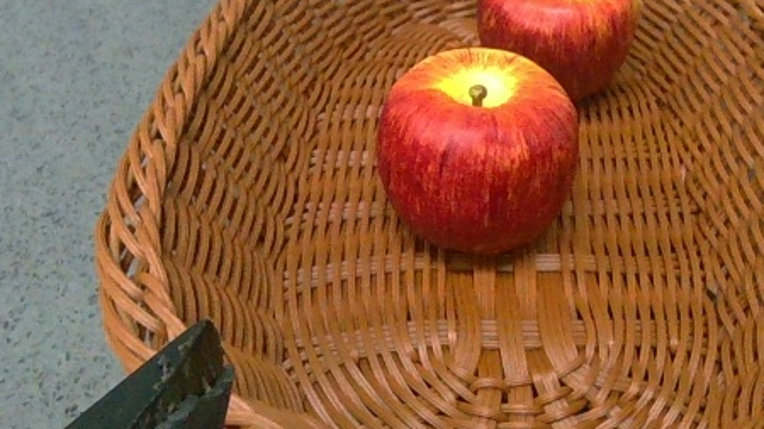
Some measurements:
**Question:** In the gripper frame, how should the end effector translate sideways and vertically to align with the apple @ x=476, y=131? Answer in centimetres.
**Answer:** 0.5 right, then 2.2 down

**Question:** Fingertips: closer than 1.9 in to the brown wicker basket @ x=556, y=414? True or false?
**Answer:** false

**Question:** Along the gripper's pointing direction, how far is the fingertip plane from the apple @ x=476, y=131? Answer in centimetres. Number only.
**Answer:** 11.6

